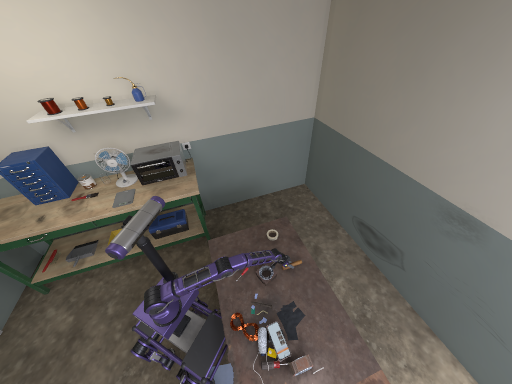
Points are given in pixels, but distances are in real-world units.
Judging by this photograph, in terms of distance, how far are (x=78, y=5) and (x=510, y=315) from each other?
133.91 inches

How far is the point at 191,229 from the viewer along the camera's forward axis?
2.329m

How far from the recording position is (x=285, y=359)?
3.391 ft

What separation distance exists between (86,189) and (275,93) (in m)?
2.190

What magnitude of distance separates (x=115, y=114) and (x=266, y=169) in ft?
5.884

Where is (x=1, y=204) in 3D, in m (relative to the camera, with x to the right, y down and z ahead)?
(-2.404, 0.118, 1.843)

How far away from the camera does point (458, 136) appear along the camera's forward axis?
3.851ft

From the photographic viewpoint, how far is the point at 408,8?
4.098ft

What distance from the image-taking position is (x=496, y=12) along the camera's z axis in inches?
36.31

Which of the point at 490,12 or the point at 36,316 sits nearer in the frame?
the point at 490,12

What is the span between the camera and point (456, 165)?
4.000ft

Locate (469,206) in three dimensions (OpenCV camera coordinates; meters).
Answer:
(1.323, 0.090, 1.210)

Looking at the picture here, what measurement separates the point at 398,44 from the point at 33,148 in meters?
3.086

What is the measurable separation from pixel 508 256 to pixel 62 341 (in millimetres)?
3379

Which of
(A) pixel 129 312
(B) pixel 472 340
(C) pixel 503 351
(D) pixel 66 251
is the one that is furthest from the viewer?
(D) pixel 66 251

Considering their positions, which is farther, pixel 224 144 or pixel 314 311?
pixel 224 144

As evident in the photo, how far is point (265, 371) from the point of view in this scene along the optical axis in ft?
3.289

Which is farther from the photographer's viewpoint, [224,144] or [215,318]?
[224,144]

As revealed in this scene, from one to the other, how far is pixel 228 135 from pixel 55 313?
8.297 feet

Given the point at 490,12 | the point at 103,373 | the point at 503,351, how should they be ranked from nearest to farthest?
the point at 490,12
the point at 503,351
the point at 103,373

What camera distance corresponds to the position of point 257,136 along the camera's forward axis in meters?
2.416

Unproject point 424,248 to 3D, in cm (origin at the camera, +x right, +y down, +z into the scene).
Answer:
(134.2, 45.0, 155.5)

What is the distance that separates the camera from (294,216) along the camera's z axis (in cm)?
271.8
